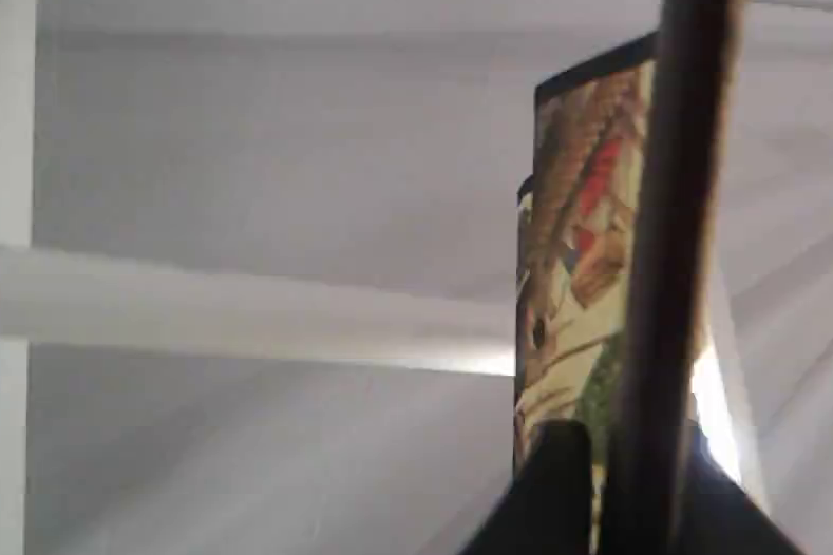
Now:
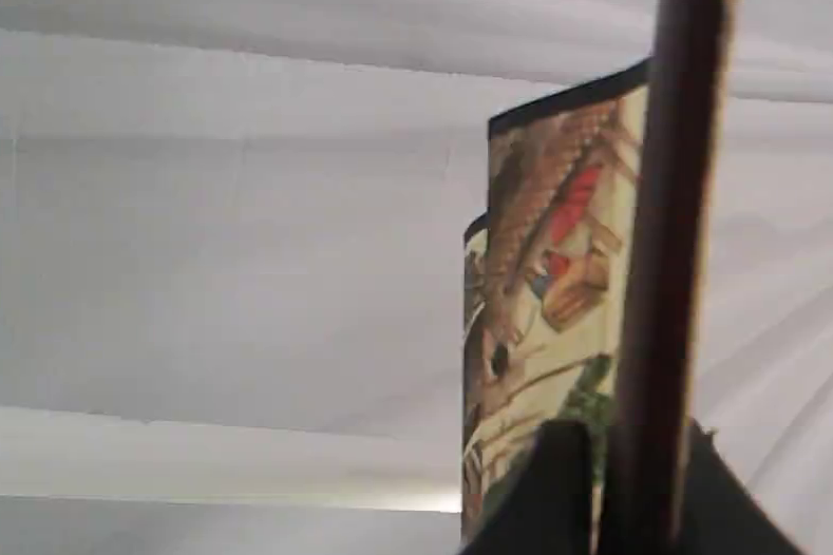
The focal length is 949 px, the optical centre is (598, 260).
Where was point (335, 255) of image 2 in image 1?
[379, 158]
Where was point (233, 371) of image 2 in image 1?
[279, 270]
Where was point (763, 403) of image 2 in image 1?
[803, 320]
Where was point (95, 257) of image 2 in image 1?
[144, 152]
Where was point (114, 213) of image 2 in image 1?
[162, 108]
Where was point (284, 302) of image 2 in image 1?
[329, 203]
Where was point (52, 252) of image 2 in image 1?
[101, 146]
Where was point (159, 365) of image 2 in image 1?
[208, 261]
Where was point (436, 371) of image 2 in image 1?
[478, 277]
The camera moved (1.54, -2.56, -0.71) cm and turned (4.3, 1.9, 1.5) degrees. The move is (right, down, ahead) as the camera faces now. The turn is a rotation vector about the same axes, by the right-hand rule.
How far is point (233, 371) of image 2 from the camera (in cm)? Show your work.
Match in image 1: (279, 270)
Lens distortion: small
Corrected for the turn = (279, 270) rotated by (-4.3, -1.9, -1.5) degrees = (244, 351)
Shift in y = 351 - 371 = -20 px
Pixels from centre = 351 - 260 = 91 px
Depth = (focal length * move down - pixels from centre * move ahead) / shift = (949 * (-2.56) - 91 * (-0.71)) / (-20) = (-2429.44 - (-64.61)) / (-20) = -2364.83 / (-20) = 118.2 cm
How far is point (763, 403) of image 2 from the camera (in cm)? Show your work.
Match in image 1: (803, 320)
Lens distortion: small
Corrected for the turn = (803, 320) rotated by (-4.3, -1.9, -1.5) degrees = (774, 386)
Shift in y = 386 - 403 = -17 px
Pixels from centre = 386 - 260 = 126 px
Depth = (focal length * move down - pixels from centre * move ahead) / shift = (949 * (-2.56) - 126 * (-0.71)) / (-17) = (-2429.44 - (-89.46)) / (-17) = -2339.98 / (-17) = 137.6 cm
